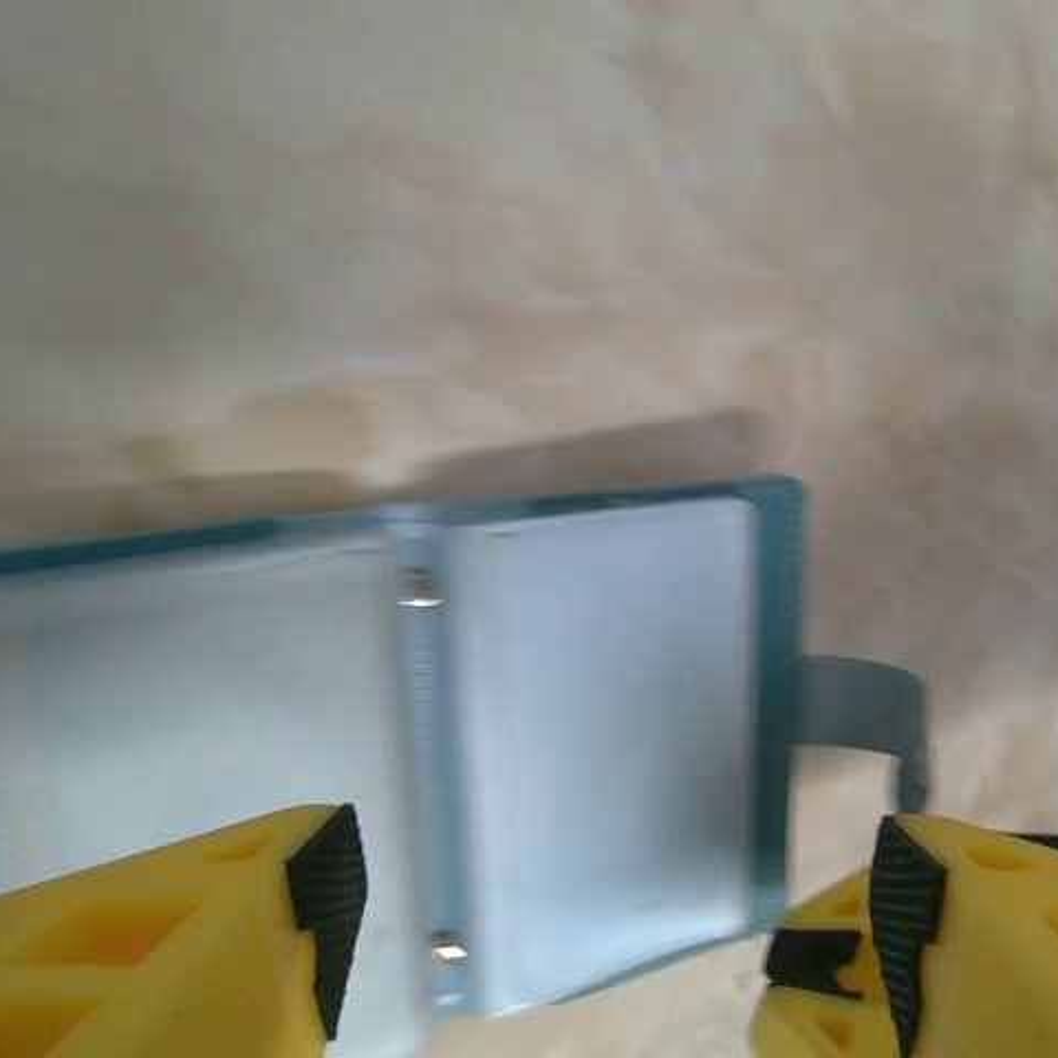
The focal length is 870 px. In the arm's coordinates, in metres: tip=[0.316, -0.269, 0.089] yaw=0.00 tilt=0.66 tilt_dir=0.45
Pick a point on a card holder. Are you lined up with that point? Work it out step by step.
Card holder: pixel (583, 728)
Going straight down, the gripper lands at: (394, 680)
Offset right in the image ≈ 0.034 m
Offset up in the image ≈ -0.015 m
Image right, in the arm's axes = (cos(yaw), sin(yaw)) = (cos(0.00), sin(0.00)) = (1.000, 0.000)
Image up, in the arm's axes = (-sin(yaw), cos(yaw)) = (0.000, 1.000)
Move = offset right × image right + offset up × image up = 0.034 × (1.000, 0.000) + (-0.015) × (0.000, 1.000) = (0.034, -0.015) m
Target = tip + move = (0.316, -0.269) + (0.034, -0.015) = (0.350, -0.284) m
Length of the move = √(0.034² + (-0.015)²) = 0.037 m
Lined up (within 0.02 m)? 0.037 ≥ 0.02, so no
